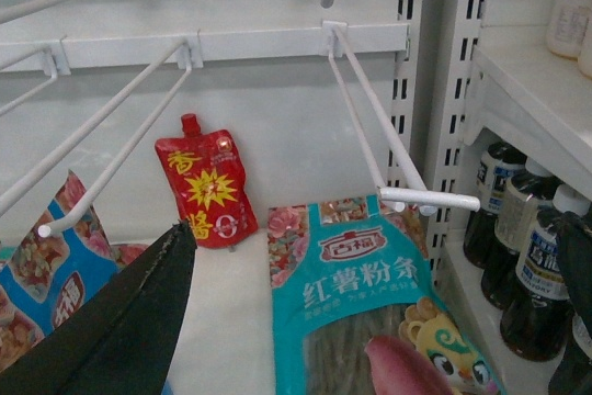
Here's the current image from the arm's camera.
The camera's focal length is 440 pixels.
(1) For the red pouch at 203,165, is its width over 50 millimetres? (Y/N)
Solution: Y
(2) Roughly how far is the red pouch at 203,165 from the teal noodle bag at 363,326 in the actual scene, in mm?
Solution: 263 millimetres
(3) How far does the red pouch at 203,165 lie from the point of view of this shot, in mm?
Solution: 530 millimetres
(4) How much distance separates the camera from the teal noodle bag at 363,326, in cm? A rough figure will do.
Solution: 41 centimetres
